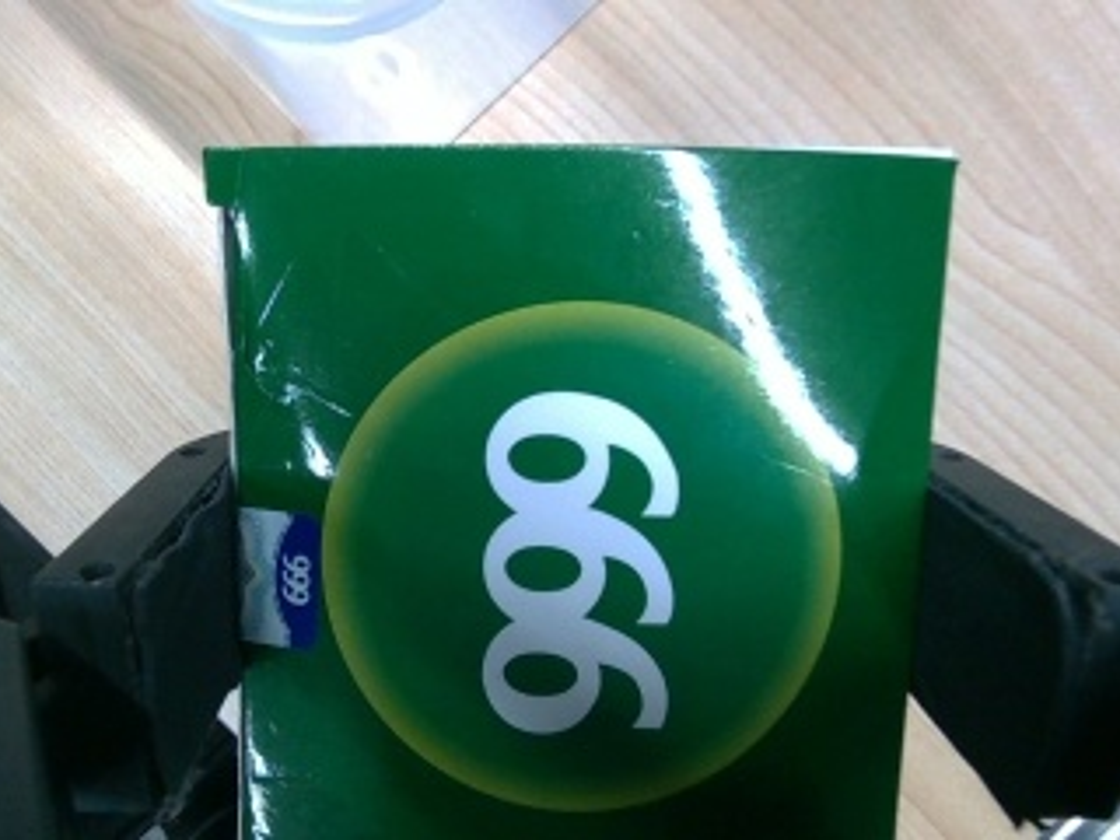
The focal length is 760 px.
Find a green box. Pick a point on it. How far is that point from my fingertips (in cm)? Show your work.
Where the fingertips would meet: at (548, 478), depth ≈ 11.2 cm
Green box: at (586, 348), depth ≈ 7.7 cm
Forward = object depth - fingertip depth = 7.7 - 11.2 = -3.5 cm
Right of the fingertips ≈ 0.1 cm
Down from the fingertips ≈ -1.6 cm
Distance = sqrt(forward^2 + right^2 + down^2) = sqrt((-3.5)^2 + 0.1^2 + (-1.6)^2) = 3.8 cm
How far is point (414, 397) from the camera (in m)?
0.08
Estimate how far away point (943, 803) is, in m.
0.22
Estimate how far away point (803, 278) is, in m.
0.08
